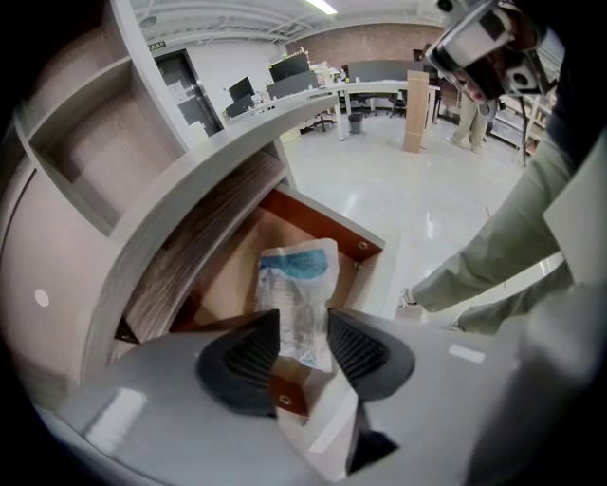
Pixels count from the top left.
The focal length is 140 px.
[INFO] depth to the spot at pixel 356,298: 6 inches
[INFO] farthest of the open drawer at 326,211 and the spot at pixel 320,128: the spot at pixel 320,128
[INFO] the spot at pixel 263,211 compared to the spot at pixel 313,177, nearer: the spot at pixel 263,211
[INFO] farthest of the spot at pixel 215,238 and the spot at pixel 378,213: the spot at pixel 378,213
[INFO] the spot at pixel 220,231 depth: 4 inches
